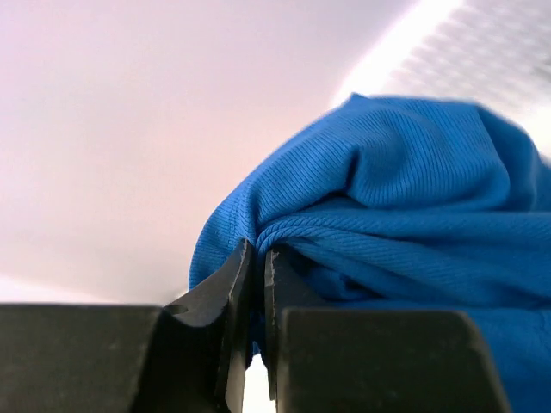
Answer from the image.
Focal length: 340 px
**Question:** Where along the depth axis is the point at (202, 163), counting from the camera? No need to be exact.
**Answer:** 41 cm.

**Question:** Give the depth of the point at (146, 224) relative to the camera. No need to be exact.
**Answer:** 57 cm.

**Question:** How far does the camera sit from the point at (464, 135)? No need to be exact.
**Answer:** 14 cm.

**Question:** Camera distance of the point at (7, 149)? No need to be exact.
**Answer:** 42 cm.

**Question:** Let me know the depth of the point at (93, 67). No need to be exact.
**Answer:** 30 cm.

**Question:** the depth at the point at (208, 285)? No need to be exact.
**Answer:** 9 cm.

**Question:** distance the point at (146, 224) and the point at (7, 149)
No need to be exact.
**Answer:** 22 cm.

**Question:** What's the distance from my viewpoint to the point at (174, 134)? No need to be exact.
**Answer:** 37 cm.

